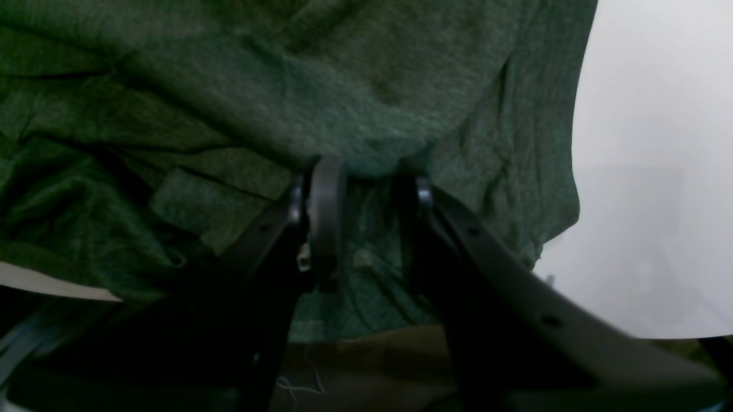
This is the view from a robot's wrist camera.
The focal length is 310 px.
Operator: Estimate the camera's range to point [201, 64]. Report lengths in centimeters. Round it. Return JSON.
Robot: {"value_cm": 11}
Operator: camera-to-point [717, 250] minus camera-to-point [202, 190]? Report lengths in centimeters. Round it. Return JSON.
Robot: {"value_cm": 3}
Operator: Which sits further from the lens, point [513, 21] or point [278, 222]? Return JSON.
Robot: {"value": "point [513, 21]"}
Operator: Quick check: how far is point [513, 21] from point [664, 106]? Report lengths in centimeters. Round it. Return JSON.
Robot: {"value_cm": 8}
Operator: Depth to point [577, 202], please. Report lengths in centimeters. Round it. Return JSON.
Robot: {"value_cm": 15}
Operator: Camera distance of point [664, 106]? Report lengths in centimeters. Round it. Return JSON.
Robot: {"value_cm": 13}
